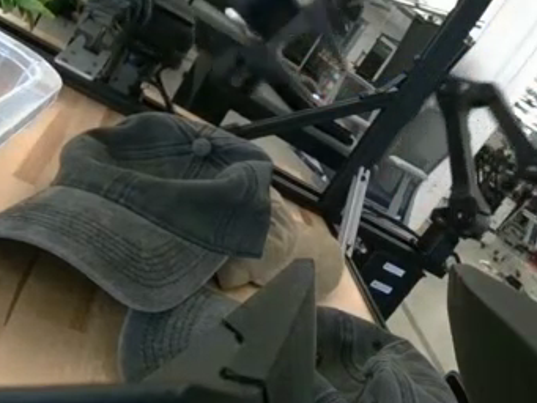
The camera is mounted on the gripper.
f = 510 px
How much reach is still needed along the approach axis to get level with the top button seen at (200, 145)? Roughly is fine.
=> That'd be 27cm.
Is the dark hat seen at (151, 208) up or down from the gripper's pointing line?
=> You'd move down.
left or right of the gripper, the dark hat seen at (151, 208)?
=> Left, I think.
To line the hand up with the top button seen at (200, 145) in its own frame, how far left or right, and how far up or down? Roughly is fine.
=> It's 12cm left and 4cm down.
